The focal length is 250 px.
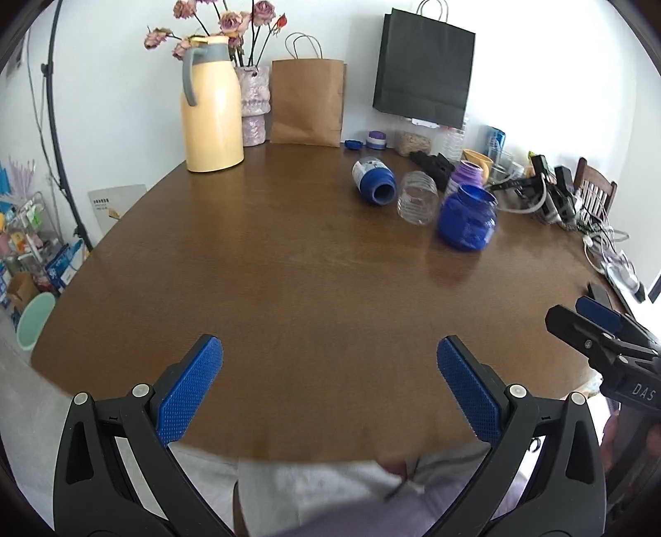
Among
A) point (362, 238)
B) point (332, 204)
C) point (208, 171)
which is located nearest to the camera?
point (362, 238)

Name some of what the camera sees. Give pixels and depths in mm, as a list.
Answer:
- table (288, 269): 281 mm

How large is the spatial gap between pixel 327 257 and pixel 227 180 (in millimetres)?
296

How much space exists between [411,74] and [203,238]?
0.63 metres

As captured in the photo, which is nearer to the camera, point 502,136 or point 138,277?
point 138,277

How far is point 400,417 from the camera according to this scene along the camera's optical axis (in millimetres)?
165

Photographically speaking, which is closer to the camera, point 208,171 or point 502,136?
point 208,171

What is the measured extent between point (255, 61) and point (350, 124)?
34.6 centimetres

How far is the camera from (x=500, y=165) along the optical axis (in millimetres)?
618

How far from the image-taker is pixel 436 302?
260mm

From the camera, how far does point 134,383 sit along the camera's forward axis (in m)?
0.15

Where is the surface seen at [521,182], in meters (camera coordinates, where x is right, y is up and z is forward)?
(0.493, 0.206, 0.489)

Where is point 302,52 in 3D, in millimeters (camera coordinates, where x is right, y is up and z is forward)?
(-74, 599, 539)

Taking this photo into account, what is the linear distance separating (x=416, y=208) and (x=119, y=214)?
1.21 m

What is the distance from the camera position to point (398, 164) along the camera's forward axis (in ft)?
1.99

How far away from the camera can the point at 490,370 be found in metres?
0.07

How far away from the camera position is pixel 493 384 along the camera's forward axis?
6.5cm

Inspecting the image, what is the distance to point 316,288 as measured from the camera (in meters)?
0.26
